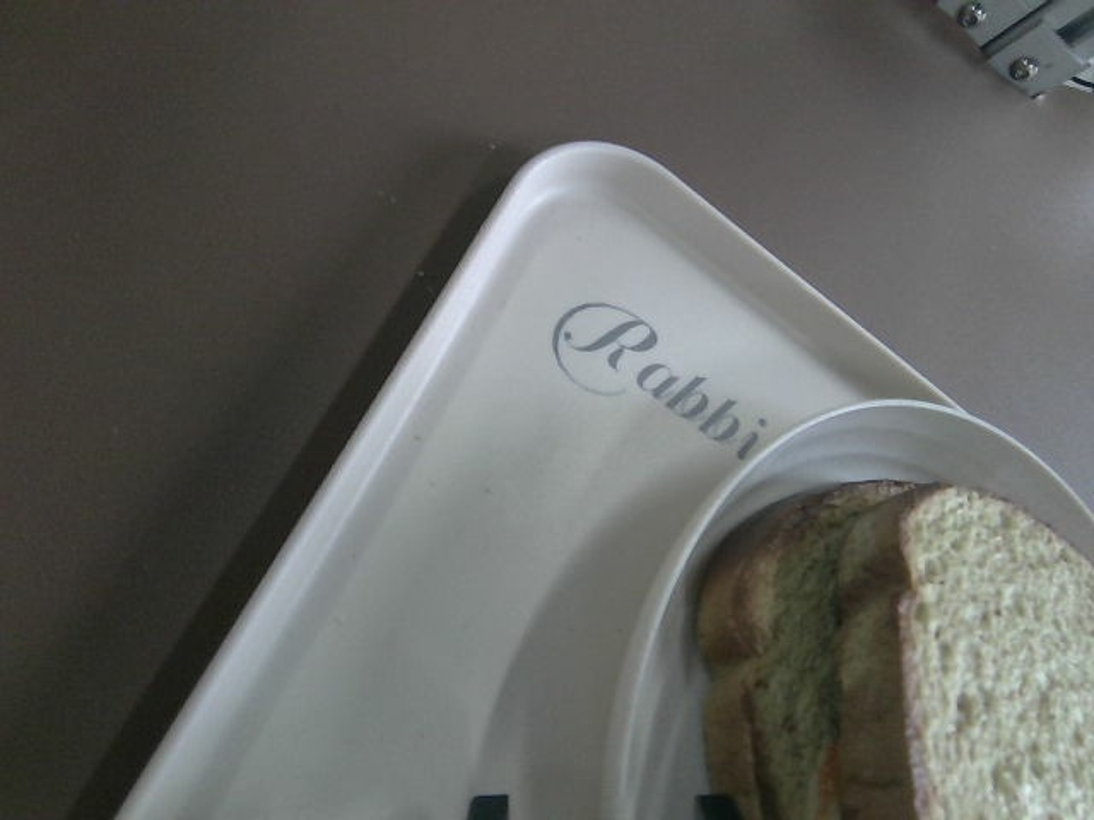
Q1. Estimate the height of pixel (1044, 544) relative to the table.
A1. ~3.7 cm.

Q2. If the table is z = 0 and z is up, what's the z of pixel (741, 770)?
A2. ~1.5 cm.

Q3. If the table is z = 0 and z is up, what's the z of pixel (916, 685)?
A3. ~4.7 cm.

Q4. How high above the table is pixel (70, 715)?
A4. ~0.0 cm.

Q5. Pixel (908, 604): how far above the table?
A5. ~4.4 cm.

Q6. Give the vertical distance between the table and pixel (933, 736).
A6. ~4.8 cm.

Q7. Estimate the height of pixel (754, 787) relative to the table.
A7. ~1.8 cm.

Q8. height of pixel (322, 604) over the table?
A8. ~0.0 cm.

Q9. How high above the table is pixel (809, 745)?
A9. ~2.7 cm.

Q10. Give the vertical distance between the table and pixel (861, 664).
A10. ~3.6 cm.

